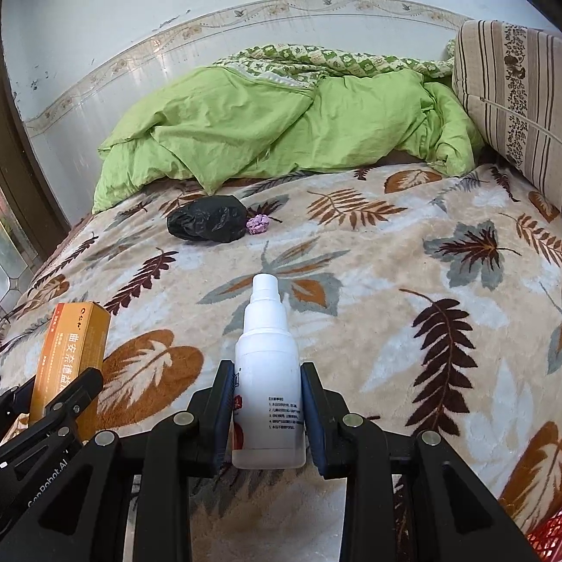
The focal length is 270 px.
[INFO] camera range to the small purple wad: 37.5 centimeters
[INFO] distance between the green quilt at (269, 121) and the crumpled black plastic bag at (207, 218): 32.9 centimeters
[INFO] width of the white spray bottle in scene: 2.8 centimeters
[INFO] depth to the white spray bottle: 10.3 centimeters
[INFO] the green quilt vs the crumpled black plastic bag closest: The crumpled black plastic bag
